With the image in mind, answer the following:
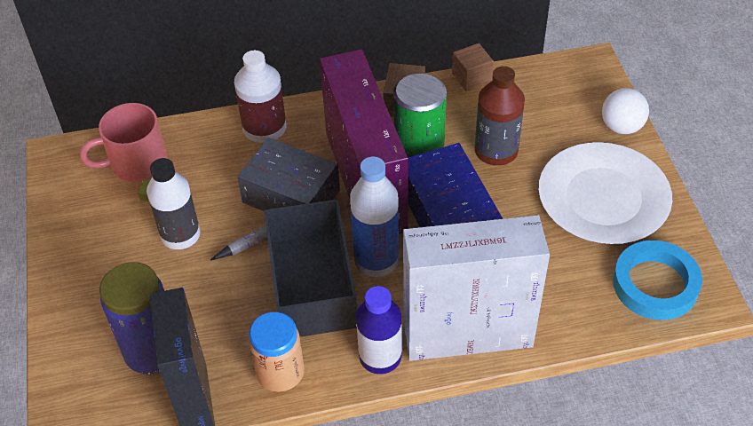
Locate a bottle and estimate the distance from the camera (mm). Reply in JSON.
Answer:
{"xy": [259, 98], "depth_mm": 1468}

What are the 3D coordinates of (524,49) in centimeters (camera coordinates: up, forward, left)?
(32.0, 203.8, -28.9)

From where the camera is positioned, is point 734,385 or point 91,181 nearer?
point 91,181

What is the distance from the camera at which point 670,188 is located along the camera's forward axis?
1.448 metres

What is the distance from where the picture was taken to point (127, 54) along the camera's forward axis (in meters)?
1.840

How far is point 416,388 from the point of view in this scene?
4.195 ft

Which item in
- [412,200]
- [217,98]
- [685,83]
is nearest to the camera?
[412,200]

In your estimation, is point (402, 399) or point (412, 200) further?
point (412, 200)

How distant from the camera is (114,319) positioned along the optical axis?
1.201m

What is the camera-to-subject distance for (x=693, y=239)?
1.411 m

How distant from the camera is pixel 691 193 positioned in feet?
7.824

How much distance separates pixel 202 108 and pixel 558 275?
87.5cm

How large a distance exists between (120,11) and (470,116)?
0.640m

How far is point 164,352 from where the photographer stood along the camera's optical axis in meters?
1.119

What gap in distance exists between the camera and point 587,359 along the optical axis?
1.301 metres

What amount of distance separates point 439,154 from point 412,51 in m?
0.589

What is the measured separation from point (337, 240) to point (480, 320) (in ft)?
0.867

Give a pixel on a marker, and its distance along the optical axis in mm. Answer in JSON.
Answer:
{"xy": [242, 243], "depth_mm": 1404}

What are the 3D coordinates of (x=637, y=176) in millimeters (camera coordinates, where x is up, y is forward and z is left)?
(52, 1473, -368)
